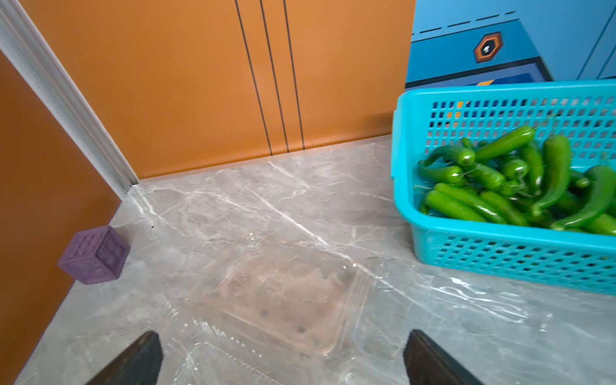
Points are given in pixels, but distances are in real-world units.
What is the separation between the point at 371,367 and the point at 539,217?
24.6 centimetres

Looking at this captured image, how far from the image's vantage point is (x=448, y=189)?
0.348 meters

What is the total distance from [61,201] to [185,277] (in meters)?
0.257

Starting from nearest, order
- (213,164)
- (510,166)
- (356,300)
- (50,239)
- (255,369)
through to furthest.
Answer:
(255,369)
(356,300)
(510,166)
(50,239)
(213,164)

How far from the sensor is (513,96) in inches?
14.67

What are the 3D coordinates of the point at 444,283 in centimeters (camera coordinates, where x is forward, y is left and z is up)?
(30.0, -15.3, -9.7)

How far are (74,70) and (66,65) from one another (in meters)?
0.012

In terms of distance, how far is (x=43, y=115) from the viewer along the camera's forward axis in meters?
0.382

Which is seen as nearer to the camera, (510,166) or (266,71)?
(510,166)

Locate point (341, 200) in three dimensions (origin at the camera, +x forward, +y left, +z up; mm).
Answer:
(411, -52, -13)

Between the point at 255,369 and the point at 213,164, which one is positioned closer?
the point at 255,369

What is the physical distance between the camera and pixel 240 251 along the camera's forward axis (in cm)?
36.0

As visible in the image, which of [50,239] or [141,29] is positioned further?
[141,29]

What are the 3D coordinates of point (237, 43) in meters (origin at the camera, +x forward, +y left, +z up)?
(0.423, 0.120, 0.234)

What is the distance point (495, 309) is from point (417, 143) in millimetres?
239

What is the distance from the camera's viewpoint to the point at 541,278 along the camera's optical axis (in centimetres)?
27.5

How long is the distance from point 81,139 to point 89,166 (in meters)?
0.049

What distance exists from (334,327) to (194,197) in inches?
12.98

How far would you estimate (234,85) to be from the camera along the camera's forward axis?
46.2 centimetres

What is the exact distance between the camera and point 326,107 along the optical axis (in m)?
0.505

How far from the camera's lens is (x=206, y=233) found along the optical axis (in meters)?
0.390

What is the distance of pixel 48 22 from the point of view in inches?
14.87

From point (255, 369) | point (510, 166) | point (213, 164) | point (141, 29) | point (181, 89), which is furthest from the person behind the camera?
point (213, 164)
